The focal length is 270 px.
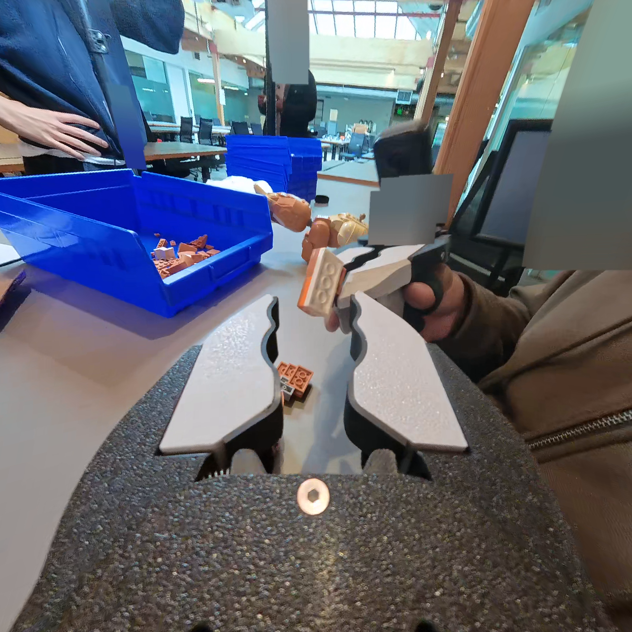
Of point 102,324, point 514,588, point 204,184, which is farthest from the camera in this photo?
point 204,184

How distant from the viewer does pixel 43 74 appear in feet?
2.195

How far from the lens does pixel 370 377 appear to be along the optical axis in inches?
3.15

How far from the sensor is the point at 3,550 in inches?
5.28

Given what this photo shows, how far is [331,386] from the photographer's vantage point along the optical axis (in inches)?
9.49

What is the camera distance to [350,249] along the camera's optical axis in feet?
0.748

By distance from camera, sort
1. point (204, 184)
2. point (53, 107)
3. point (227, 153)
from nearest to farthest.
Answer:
1. point (204, 184)
2. point (53, 107)
3. point (227, 153)

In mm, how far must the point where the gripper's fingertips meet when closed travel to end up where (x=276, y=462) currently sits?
120

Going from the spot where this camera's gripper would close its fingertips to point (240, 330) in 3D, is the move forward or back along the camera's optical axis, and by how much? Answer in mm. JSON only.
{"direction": "back", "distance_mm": 44}

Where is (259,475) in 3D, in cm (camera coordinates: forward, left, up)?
(5.3, 1.1, -3.2)

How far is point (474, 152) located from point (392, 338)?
1.783 m

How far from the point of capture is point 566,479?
154mm

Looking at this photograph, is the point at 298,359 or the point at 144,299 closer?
the point at 298,359

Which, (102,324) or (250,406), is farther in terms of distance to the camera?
(102,324)

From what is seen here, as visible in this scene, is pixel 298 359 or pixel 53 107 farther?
pixel 53 107

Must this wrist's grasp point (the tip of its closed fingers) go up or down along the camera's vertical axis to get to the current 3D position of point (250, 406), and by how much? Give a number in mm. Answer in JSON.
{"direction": "down", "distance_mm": 34}

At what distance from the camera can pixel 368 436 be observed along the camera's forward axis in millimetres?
71

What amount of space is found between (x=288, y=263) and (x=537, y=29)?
20.258 ft

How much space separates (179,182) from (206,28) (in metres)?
7.068

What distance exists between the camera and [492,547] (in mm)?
43

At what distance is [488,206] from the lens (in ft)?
2.548

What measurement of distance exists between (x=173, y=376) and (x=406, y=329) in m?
0.081

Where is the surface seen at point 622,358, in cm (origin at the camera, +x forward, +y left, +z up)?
(17.0, -19.7, -2.8)

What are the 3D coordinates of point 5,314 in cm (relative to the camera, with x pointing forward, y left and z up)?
(28.0, 32.7, 0.1)

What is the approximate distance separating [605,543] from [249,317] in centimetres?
19.5

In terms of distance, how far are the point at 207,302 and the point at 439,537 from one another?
0.331 metres

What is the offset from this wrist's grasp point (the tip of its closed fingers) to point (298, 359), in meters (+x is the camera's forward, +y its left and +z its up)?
(0.121, 0.017, -0.053)
